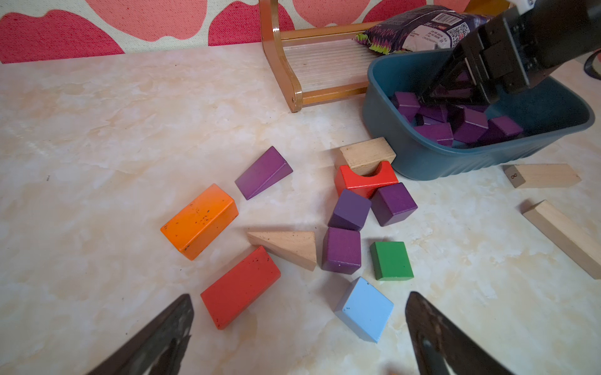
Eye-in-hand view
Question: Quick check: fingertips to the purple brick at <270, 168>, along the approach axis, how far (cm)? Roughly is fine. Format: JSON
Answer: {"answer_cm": 15}

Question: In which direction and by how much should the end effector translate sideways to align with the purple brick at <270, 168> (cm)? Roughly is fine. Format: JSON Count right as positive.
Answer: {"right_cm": -3}

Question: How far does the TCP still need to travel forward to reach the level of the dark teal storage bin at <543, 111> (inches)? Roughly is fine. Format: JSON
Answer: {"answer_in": 9}

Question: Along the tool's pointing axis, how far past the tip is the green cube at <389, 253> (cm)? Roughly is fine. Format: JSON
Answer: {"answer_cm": 8}

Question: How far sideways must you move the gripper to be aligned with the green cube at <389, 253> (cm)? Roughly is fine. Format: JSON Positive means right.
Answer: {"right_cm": 9}

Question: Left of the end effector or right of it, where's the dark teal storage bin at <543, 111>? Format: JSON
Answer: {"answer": "right"}

